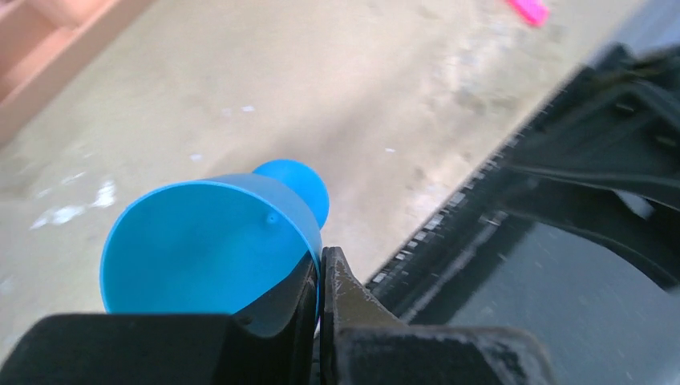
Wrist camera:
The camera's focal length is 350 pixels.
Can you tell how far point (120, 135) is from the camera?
Depth: 32.1 centimetres.
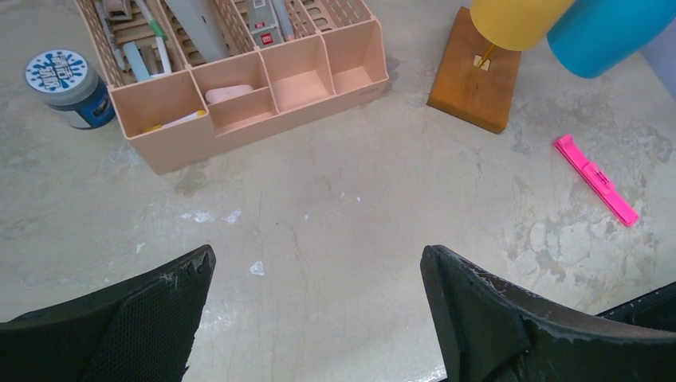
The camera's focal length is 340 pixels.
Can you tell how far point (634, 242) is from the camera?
Depth: 48.9 centimetres.
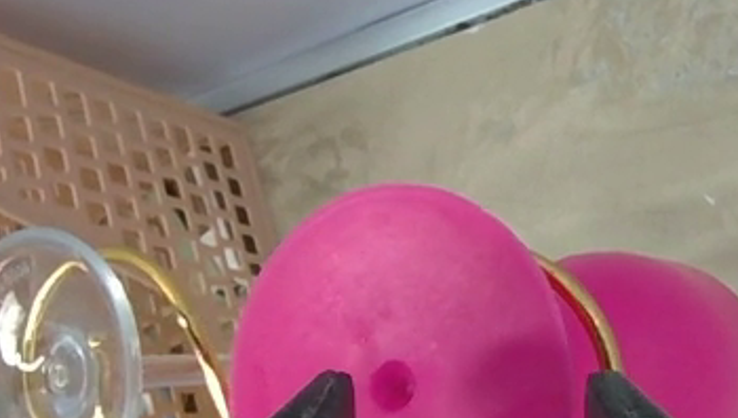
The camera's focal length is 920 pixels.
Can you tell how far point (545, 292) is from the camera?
Depth: 15.1 centimetres.
